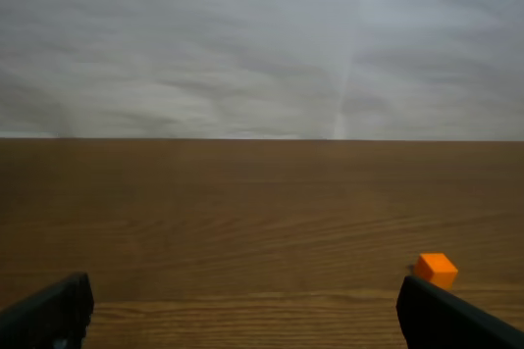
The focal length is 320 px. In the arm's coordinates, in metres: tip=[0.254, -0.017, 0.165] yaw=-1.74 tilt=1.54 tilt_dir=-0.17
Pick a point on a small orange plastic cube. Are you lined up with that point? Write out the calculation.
Small orange plastic cube: at (435, 269)
Spot straight below the gripper: below the picture
Gap right in the picture ≈ 0.190 m
Gap up in the picture ≈ 0.178 m
Picture right, in the arm's axes = (cos(yaw), sin(yaw)) = (cos(-1.74), sin(-1.74)) = (-0.168, -0.986)
Picture up, in the arm's axes = (-sin(yaw), cos(yaw)) = (0.986, -0.168)
Move = gap right * picture right + gap up * picture up = 0.190 * (-0.168, -0.986) + 0.178 * (0.986, -0.168) = (0.144, -0.217) m
Target = tip + move = (0.254, -0.017) + (0.144, -0.217) = (0.398, -0.234) m
Distance to move = sqrt(0.144^2 + (-0.217)^2) = 0.260 m
Lined up (within 0.02 m)? 0.260 >= 0.02, so no
